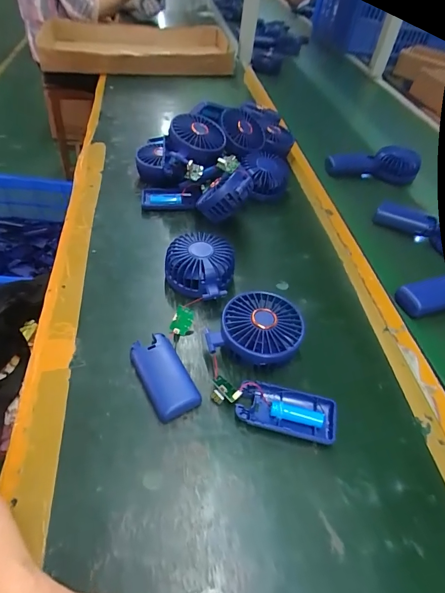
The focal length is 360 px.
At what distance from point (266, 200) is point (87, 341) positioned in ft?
1.239

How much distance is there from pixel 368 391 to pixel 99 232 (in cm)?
41.3

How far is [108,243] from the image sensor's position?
0.518 m

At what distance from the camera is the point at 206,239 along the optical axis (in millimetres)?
461

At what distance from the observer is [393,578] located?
0.908 ft

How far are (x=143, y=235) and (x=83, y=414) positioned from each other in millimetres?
281

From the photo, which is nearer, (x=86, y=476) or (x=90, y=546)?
(x=90, y=546)

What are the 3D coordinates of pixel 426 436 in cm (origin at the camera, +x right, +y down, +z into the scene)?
(19.9, 13.7, 35.3)

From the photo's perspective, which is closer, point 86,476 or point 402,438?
point 86,476

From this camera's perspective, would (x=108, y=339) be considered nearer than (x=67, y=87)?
Yes

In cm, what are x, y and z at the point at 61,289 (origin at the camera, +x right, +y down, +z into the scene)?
(-19.8, -0.8, 44.4)

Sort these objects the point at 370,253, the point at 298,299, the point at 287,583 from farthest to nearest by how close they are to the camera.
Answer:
1. the point at 370,253
2. the point at 298,299
3. the point at 287,583

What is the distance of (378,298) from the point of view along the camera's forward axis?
481 millimetres

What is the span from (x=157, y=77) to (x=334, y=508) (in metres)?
1.107

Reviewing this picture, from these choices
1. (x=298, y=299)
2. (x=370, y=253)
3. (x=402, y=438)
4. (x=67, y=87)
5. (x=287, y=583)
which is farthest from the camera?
(x=67, y=87)

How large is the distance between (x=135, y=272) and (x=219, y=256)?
0.384ft

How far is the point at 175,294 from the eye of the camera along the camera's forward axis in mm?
452

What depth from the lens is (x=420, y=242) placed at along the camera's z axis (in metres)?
0.617

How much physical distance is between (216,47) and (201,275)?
1.192 metres

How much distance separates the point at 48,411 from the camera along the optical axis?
343mm

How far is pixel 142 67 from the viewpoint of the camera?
96.3cm

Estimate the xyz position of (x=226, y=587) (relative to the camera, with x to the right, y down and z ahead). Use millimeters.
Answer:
(3, 212, 264)

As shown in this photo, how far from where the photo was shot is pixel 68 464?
0.306 meters
